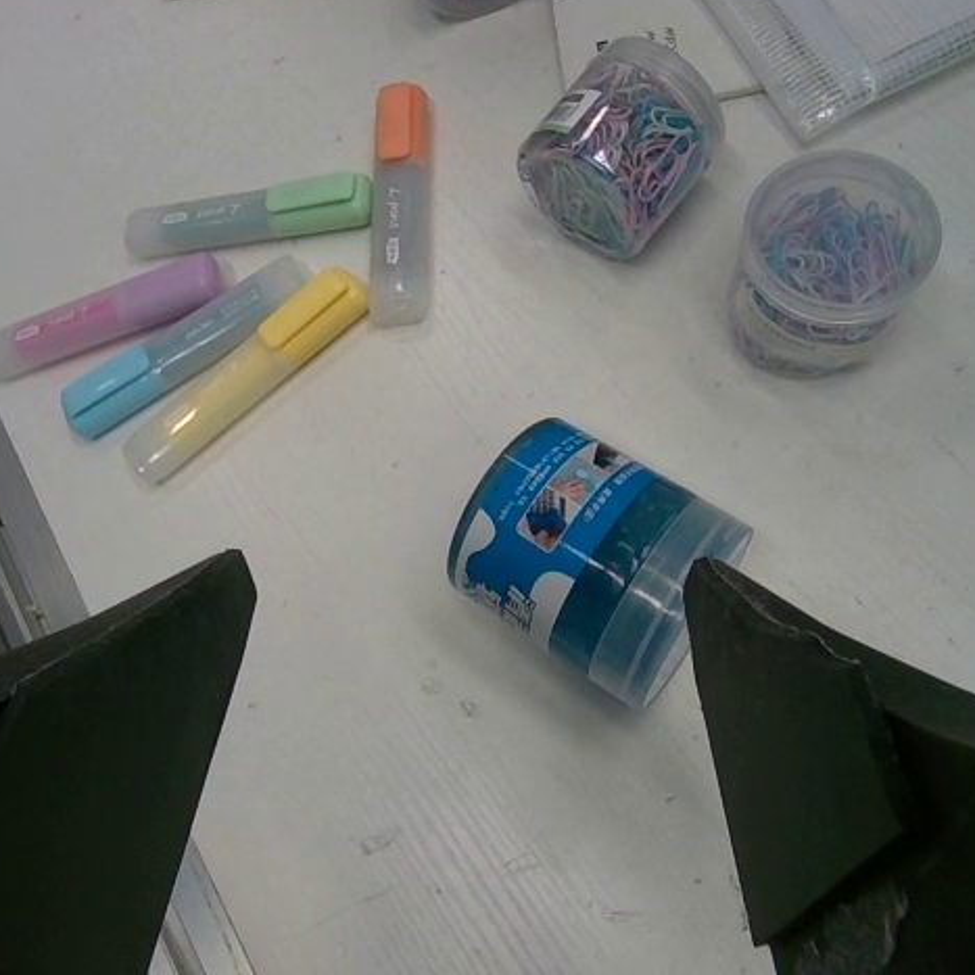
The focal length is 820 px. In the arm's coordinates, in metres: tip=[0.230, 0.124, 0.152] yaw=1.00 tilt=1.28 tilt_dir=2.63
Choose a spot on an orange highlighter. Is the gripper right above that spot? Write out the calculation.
Orange highlighter: pixel (401, 224)
Going straight down, the gripper lands at: (563, 687)
Offset right in the picture ≈ -0.060 m
Offset up in the picture ≈ 0.186 m
Picture right, in the arm's axes = (cos(yaw), sin(yaw)) = (cos(1.00), sin(1.00)) = (0.540, 0.841)
Picture up, in the arm's axes = (-sin(yaw), cos(yaw)) = (-0.841, 0.540)
Move = offset right × picture right + offset up × picture up = -0.060 × (0.540, 0.841) + 0.186 × (-0.841, 0.540) = (-0.189, 0.050) m
New position = tip + move = (0.230, 0.124) + (-0.189, 0.050) = (0.041, 0.174) m
Distance to move = √((-0.189)² + 0.050²) = 0.196 m
Lined up (within 0.02 m)? 0.196 ≥ 0.02, so no
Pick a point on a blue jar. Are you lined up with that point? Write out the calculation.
Blue jar: pixel (577, 545)
Going straight down, the gripper lands at: (563, 687)
Offset right in the picture ≈ 0.013 m
Offset up in the picture ≈ 0.028 m
Picture right, in the arm's axes = (cos(yaw), sin(yaw)) = (cos(1.00), sin(1.00)) = (0.540, 0.841)
Picture up, in the arm's axes = (-sin(yaw), cos(yaw)) = (-0.841, 0.540)
Move = offset right × picture right + offset up × picture up = 0.013 × (0.540, 0.841) + 0.028 × (-0.841, 0.540) = (-0.017, 0.026) m
New position = tip + move = (0.230, 0.124) + (-0.017, 0.026) = (0.213, 0.150) m
Distance to move = √((-0.017)² + 0.026²) = 0.031 m
Lined up (within 0.02 m)? 0.031 ≥ 0.02, so no
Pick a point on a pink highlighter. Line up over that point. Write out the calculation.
Pink highlighter: pixel (163, 295)
Going straight down, the gripper lands at: (563, 687)
Offset right in the picture ≈ -0.165 m
Offset up in the picture ≈ 0.165 m
Picture right, in the arm's axes = (cos(yaw), sin(yaw)) = (cos(1.00), sin(1.00)) = (0.540, 0.841)
Picture up, in the arm's axes = (-sin(yaw), cos(yaw)) = (-0.841, 0.540)
Move = offset right × picture right + offset up × picture up = -0.165 × (0.540, 0.841) + 0.165 × (-0.841, 0.540) = (-0.228, -0.050) m
New position = tip + move = (0.230, 0.124) + (-0.228, -0.050) = (0.002, 0.074) m
Distance to move = √((-0.228)² + (-0.050)²) = 0.233 m
Lined up already (within 0.02 m)? 0.233 ≥ 0.02, so no
